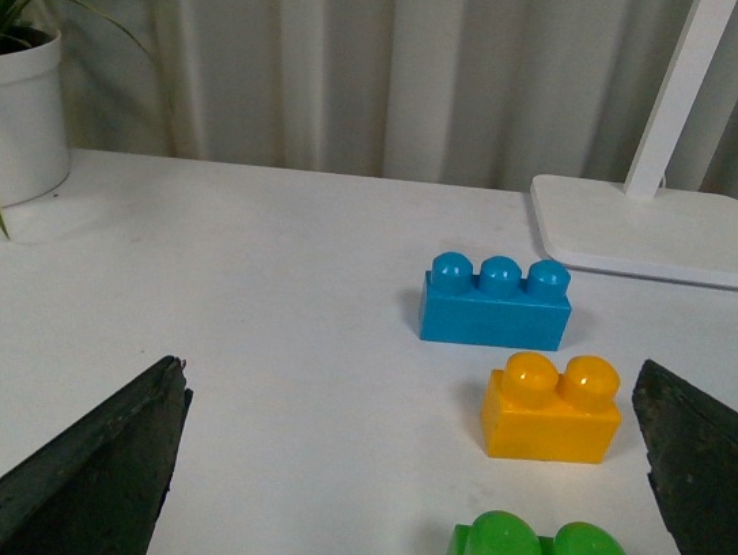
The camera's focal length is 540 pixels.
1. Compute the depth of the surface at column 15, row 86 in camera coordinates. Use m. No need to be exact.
Around 0.45 metres
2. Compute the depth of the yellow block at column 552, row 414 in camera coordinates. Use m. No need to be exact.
Around 0.29 metres
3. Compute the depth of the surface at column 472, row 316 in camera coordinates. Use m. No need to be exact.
Around 0.37 metres
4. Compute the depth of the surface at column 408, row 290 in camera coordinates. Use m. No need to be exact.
Around 0.44 metres
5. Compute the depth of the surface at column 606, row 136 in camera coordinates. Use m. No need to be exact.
Around 0.64 metres
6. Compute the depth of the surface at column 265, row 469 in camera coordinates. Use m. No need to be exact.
Around 0.29 metres
